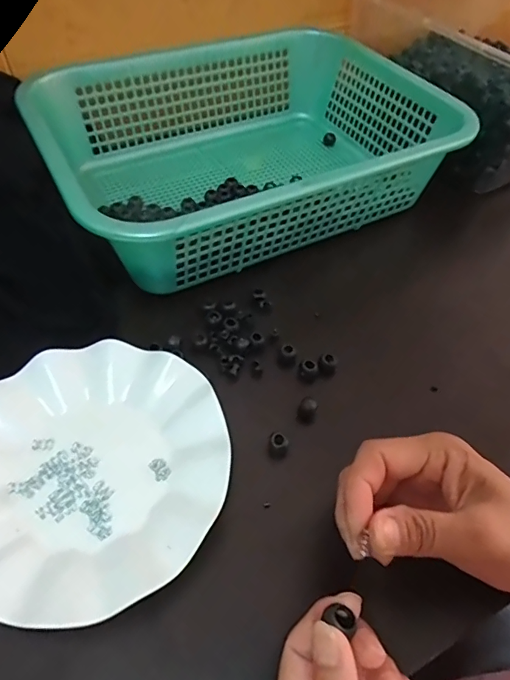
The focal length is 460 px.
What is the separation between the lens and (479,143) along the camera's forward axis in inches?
19.27

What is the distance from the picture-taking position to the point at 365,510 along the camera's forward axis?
22.9 centimetres

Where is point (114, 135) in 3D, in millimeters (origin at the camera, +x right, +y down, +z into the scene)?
(-162, -234, 530)

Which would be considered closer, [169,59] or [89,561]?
[89,561]

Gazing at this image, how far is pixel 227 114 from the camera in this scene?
1.904ft

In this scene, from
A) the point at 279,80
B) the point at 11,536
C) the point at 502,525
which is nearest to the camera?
the point at 502,525

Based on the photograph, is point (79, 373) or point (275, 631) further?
point (79, 373)

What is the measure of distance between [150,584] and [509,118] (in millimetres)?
509

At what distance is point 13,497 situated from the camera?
0.30m

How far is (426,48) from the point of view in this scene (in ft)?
1.91

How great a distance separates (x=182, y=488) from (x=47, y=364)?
0.466 ft

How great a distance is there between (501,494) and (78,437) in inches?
10.56

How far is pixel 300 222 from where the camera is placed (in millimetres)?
418

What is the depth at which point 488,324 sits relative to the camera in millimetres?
441

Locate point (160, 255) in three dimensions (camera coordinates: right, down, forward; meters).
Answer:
(-0.076, -0.068, 0.372)

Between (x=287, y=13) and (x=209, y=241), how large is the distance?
0.36m

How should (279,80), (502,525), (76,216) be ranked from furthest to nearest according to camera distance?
(279,80), (76,216), (502,525)

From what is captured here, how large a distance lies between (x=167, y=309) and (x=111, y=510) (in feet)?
0.60

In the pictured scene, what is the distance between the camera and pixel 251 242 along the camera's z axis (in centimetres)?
40.7

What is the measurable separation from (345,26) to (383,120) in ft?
0.55

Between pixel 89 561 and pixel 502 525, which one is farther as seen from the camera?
pixel 89 561

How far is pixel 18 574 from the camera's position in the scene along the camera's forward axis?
269mm

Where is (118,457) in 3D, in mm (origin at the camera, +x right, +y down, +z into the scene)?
(-95, 82, 323)
